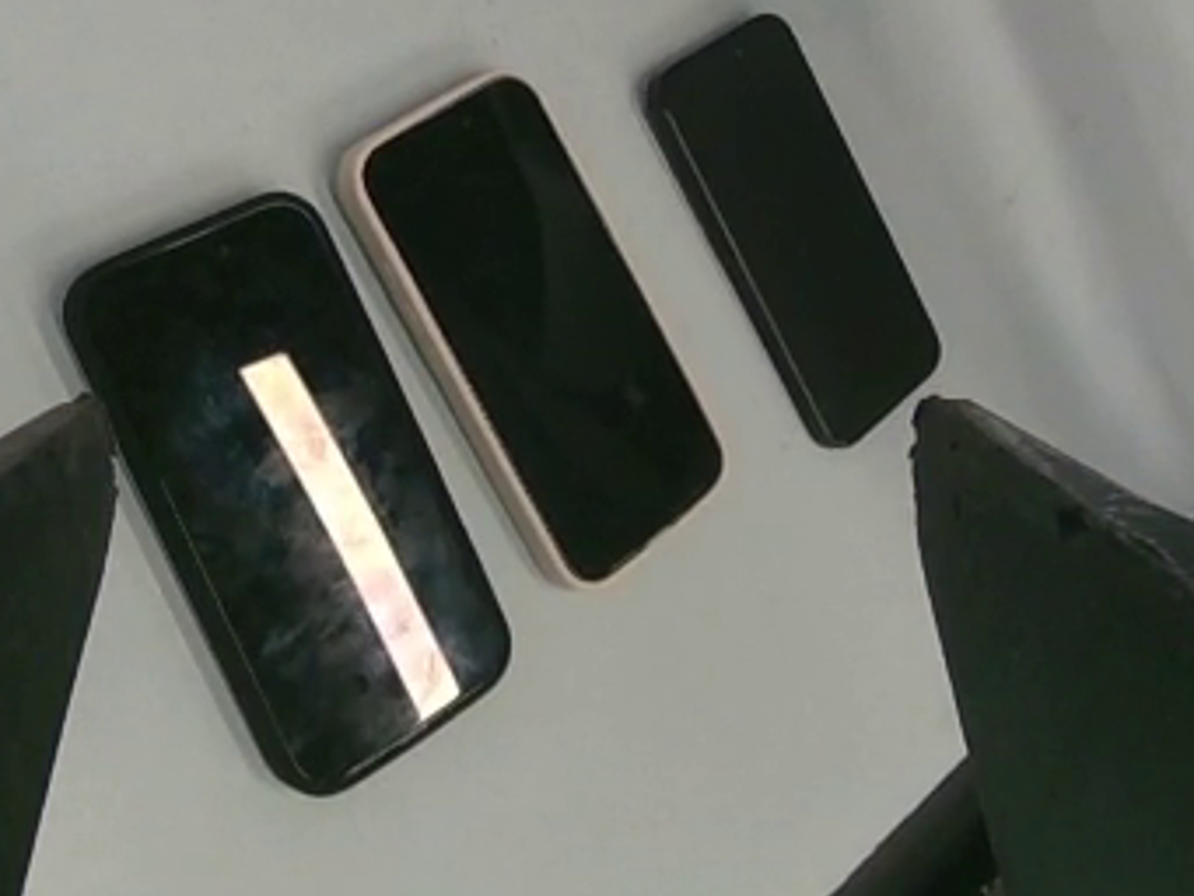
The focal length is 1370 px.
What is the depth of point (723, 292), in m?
0.46
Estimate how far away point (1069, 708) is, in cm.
10.5
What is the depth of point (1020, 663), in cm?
11.5
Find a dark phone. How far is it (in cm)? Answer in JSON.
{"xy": [537, 327], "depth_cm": 40.9}
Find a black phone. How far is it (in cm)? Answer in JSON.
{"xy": [225, 348], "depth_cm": 35.7}
